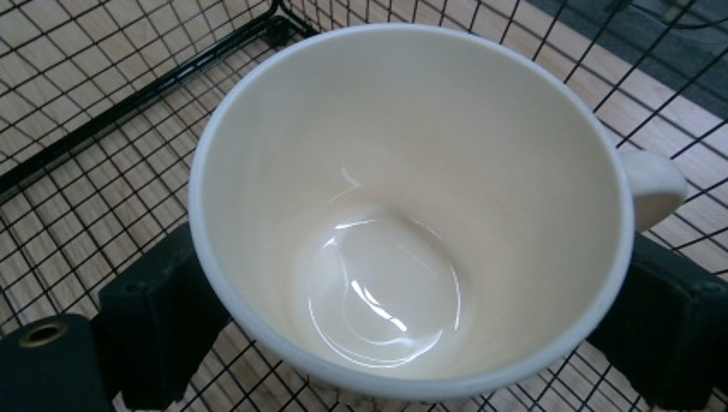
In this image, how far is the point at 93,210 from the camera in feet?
0.584

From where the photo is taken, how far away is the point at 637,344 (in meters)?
0.067

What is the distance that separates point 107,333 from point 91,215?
0.483 feet

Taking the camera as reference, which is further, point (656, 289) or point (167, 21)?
point (167, 21)

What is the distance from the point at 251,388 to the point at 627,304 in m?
0.132

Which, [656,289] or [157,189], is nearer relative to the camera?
[656,289]

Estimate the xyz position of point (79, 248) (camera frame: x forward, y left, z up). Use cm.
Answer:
(17.0, 13.0, -2.0)

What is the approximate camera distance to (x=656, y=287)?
64 mm

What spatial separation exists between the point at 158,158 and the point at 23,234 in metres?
0.068

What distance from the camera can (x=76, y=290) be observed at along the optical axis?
16.3cm

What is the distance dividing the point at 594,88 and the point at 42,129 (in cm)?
30.1

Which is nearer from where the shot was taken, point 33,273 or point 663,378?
point 663,378

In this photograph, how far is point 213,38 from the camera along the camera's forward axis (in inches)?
8.90

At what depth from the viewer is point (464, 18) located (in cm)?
23.4

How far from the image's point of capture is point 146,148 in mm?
192

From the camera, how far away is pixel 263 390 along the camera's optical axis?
14.5 cm

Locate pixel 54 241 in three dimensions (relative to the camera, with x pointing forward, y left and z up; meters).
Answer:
(0.171, 0.143, -0.017)
